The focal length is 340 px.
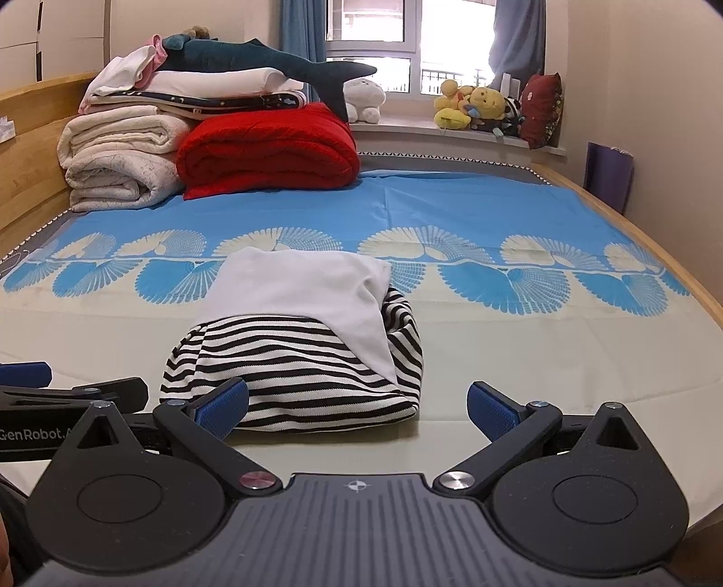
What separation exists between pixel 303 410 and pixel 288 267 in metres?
0.19

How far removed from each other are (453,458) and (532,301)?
0.33 m

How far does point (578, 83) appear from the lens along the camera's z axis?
41.08 inches

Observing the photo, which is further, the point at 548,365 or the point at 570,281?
the point at 570,281

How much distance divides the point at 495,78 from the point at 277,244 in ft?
5.62

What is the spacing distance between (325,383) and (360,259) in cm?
19.5

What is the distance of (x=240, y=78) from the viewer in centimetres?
83.8

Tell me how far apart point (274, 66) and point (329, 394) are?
110.4 cm

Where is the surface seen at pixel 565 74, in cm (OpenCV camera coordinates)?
(93.5, -103.3, 103.9)

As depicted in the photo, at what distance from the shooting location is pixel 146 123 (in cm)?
83.4

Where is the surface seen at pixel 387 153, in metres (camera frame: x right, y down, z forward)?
(0.125, -0.636, 1.328)

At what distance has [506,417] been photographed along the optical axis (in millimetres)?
96

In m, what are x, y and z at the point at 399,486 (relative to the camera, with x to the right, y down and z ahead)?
(0.008, 0.034, 0.056)

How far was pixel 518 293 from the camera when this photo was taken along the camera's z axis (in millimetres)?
528

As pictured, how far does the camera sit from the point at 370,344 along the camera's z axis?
0.35 meters

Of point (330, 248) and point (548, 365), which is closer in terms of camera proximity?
point (548, 365)

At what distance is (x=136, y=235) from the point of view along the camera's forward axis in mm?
742

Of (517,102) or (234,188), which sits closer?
(234,188)

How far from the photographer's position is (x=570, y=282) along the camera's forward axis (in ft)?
1.83

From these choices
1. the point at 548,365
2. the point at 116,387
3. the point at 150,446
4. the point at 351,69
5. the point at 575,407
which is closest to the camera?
the point at 150,446

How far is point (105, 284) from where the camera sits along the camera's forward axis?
1.797 feet

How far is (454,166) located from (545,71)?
870 mm

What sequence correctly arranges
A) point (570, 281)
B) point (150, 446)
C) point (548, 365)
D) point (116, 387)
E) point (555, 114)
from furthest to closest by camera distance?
1. point (555, 114)
2. point (570, 281)
3. point (548, 365)
4. point (116, 387)
5. point (150, 446)
